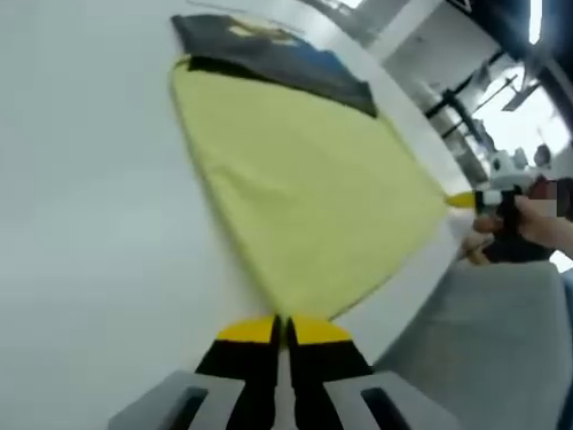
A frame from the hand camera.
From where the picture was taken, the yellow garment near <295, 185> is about 18cm away.
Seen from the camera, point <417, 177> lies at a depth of 34cm.
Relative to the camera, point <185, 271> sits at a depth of 12cm.
